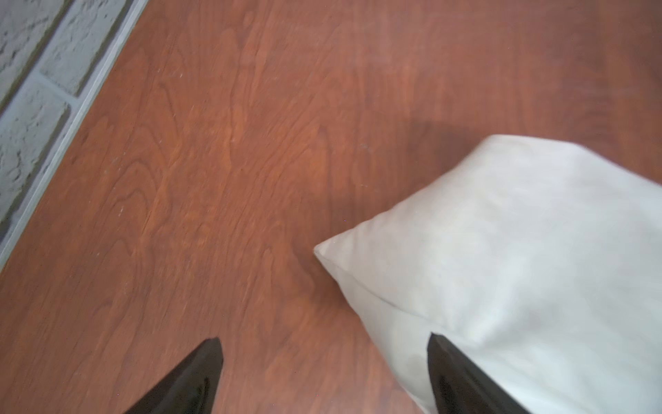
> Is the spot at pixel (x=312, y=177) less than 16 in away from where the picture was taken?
Yes
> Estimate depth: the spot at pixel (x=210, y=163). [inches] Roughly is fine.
Approximately 9 in
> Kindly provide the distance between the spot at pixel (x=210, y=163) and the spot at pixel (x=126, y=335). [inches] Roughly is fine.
Approximately 6 in
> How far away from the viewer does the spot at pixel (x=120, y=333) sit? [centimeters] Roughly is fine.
Approximately 19 cm
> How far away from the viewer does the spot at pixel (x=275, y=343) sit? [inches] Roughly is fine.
Approximately 7 in
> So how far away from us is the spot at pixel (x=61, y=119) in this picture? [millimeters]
Approximately 293 mm
